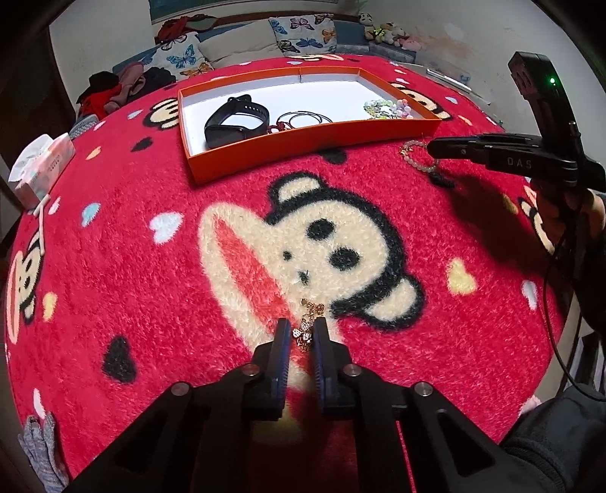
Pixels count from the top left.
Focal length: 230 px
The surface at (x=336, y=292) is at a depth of 5.5 in.
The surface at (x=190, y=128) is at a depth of 8.5 in.
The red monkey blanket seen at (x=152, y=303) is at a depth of 5.1 in.
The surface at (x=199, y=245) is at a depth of 6.0 in.
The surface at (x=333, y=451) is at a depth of 3.9 in.
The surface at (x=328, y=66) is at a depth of 10.9 in.
